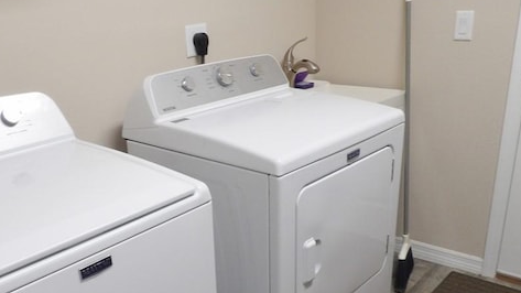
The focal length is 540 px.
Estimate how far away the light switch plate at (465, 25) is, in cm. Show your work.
Edge pixels: (465, 10), (462, 41)
Real span ~ 13.8 cm
Span in the image = sqrt((465 - 462)**2 + (41 - 10)**2) = 31 px
Depth = focal length * real span / span in the image = 540 * 13.8 / 31 = 240.4 cm
